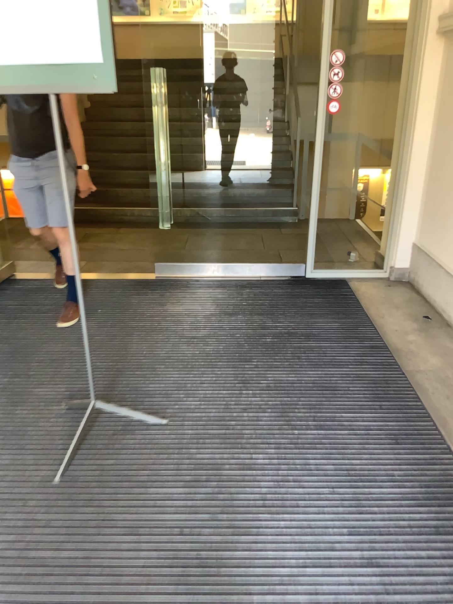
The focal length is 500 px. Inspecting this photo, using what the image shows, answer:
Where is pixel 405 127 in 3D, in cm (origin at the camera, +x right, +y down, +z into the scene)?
(131, -122, 367)

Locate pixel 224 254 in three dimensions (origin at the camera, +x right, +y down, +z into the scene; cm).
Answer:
(-1, -36, 448)

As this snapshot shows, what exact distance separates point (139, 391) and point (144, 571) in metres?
1.03

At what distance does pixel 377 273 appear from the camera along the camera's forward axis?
409 cm

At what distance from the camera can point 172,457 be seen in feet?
6.90

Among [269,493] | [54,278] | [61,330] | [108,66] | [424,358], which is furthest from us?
[54,278]

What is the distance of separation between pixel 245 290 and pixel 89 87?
7.73 ft

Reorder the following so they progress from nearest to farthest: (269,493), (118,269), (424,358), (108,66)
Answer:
1. (108,66)
2. (269,493)
3. (424,358)
4. (118,269)

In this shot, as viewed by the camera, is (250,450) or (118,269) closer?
(250,450)

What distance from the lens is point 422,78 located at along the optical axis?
11.4 ft

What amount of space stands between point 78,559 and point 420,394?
1733 mm

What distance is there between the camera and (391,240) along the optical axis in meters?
3.93

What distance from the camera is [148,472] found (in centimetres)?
203

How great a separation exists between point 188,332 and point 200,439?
41.3 inches

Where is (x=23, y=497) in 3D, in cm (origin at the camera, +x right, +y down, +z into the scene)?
(-76, 76, 190)

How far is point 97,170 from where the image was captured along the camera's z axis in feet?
15.4

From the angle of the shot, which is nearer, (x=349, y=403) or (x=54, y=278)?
(x=349, y=403)

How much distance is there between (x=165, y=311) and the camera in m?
3.49

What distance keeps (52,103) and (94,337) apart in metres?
1.42

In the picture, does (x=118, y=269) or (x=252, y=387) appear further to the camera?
(x=118, y=269)

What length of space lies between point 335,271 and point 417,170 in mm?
990

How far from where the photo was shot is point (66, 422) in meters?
2.31

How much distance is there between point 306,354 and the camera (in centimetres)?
292
